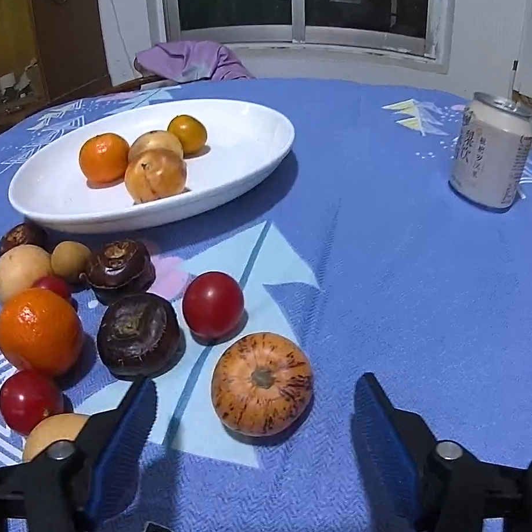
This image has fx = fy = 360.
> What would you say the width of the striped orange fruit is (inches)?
1.5 inches
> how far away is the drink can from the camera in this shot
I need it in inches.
8.7 inches
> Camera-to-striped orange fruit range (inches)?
4.9 inches
